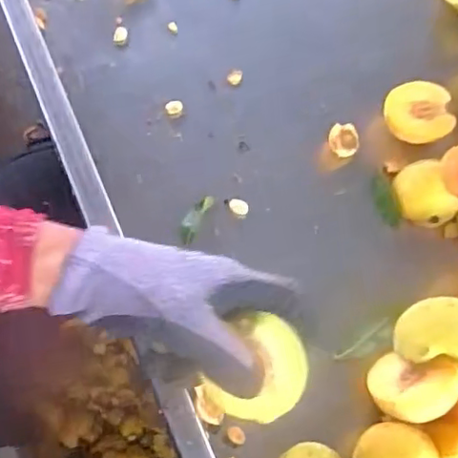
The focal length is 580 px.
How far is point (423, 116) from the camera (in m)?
0.478
